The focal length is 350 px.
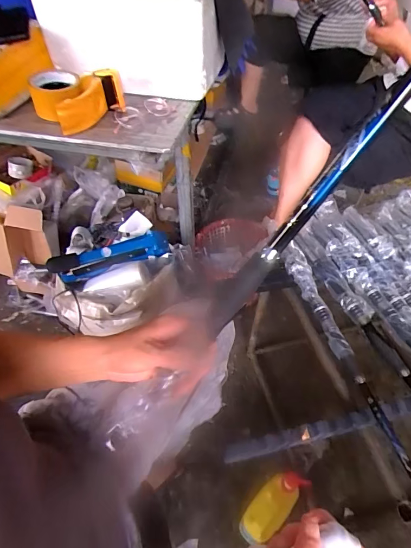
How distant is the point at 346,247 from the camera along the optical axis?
2.670ft

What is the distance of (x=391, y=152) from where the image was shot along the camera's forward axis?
3.716 feet

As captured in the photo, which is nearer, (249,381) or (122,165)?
(249,381)

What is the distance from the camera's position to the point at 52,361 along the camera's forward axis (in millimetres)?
380

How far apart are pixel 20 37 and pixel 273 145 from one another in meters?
1.171

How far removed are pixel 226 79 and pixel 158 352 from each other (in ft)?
6.482

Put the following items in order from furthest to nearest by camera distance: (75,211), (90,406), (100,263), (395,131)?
(75,211)
(395,131)
(100,263)
(90,406)

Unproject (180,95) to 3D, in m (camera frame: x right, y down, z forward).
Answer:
(-0.051, -0.358, 0.711)

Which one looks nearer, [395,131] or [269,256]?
[269,256]

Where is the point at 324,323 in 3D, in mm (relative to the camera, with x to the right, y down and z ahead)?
(234, 97, 696)

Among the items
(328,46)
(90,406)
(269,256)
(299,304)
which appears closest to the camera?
(269,256)

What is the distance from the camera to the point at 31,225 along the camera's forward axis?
1.161m

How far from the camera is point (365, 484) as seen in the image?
0.963 metres

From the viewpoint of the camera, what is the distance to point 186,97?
0.729 meters

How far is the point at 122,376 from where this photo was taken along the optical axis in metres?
0.389

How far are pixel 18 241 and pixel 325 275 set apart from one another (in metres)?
1.057

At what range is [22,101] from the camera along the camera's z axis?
2.184ft

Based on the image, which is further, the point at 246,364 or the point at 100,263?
the point at 246,364

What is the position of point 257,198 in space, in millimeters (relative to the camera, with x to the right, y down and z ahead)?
(255, -373, 1749)

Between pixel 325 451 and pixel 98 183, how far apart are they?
1.199 m

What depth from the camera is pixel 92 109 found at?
625 millimetres

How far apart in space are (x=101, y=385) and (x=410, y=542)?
3.005ft

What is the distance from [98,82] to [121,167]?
2.765 ft
